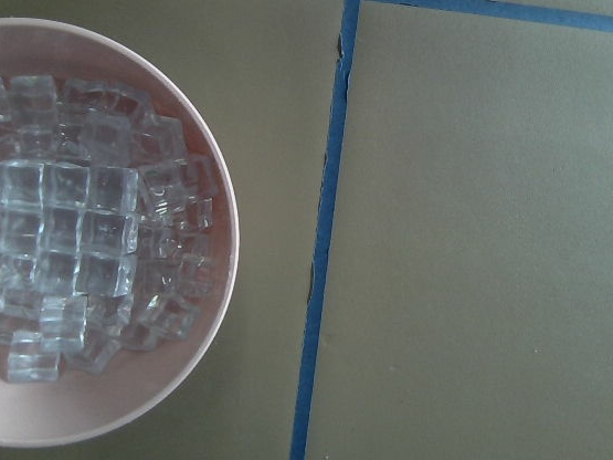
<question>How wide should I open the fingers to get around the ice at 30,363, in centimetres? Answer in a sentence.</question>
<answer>Width-wise, the ice at 30,363 comes in at 2.6 cm.</answer>
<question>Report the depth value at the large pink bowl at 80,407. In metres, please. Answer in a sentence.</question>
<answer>The large pink bowl at 80,407 sits 0.267 m from the camera.</answer>
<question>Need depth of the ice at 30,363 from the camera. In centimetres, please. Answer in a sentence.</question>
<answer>Looking through the camera, the ice at 30,363 is about 28.2 cm away.</answer>
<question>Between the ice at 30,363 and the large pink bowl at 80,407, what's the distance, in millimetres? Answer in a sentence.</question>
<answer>The vector from the ice at 30,363 to the large pink bowl at 80,407 has a length of 42 mm.</answer>
